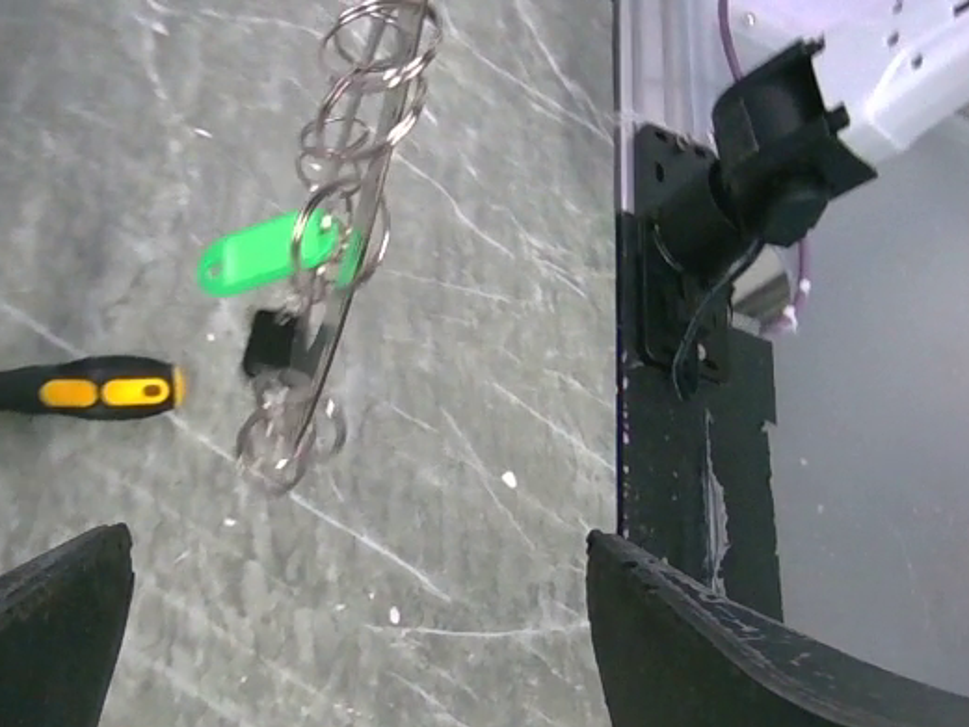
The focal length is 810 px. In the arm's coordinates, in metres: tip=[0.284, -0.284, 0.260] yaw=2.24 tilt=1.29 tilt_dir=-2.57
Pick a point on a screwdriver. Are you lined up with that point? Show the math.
Screwdriver: pixel (103, 389)
Spot straight below the gripper: (196, 681)
Offset right in the image ≈ -0.058 m
Offset up in the image ≈ 0.121 m
Image right, in the arm's axes = (cos(yaw), sin(yaw)) = (cos(2.24), sin(2.24)) = (-0.620, 0.784)
Image up, in the arm's axes = (-sin(yaw), cos(yaw)) = (-0.784, -0.620)
Move = offset right × image right + offset up × image up = -0.058 × (-0.620, 0.784) + 0.121 × (-0.784, -0.620) = (-0.059, -0.120) m
Goal = tip + move = (0.284, -0.284) + (-0.059, -0.120) = (0.225, -0.404) m
Distance to move = √((-0.059)² + (-0.120)²) = 0.134 m
Lined up (within 0.02 m)? 0.134 ≥ 0.02, so no
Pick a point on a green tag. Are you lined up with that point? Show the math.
Green tag: pixel (244, 261)
Spot straight below the gripper: (196, 681)
Offset right in the image ≈ -0.017 m, ignoring height (the point only appears right of the landing spot because of the viewpoint)
Offset up in the image ≈ 0.109 m
Image right, in the arm's axes = (cos(yaw), sin(yaw)) = (cos(2.24), sin(2.24)) = (-0.620, 0.784)
Image up, in the arm's axes = (-sin(yaw), cos(yaw)) = (-0.784, -0.620)
Move = offset right × image right + offset up × image up = -0.017 × (-0.620, 0.784) + 0.109 × (-0.784, -0.620) = (-0.075, -0.081) m
Goal = tip + move = (0.284, -0.284) + (-0.075, -0.081) = (0.209, -0.365) m
Distance to move = √((-0.075)² + (-0.081)²) = 0.110 m
Lined up (within 0.02 m)? 0.110 ≥ 0.02, so no
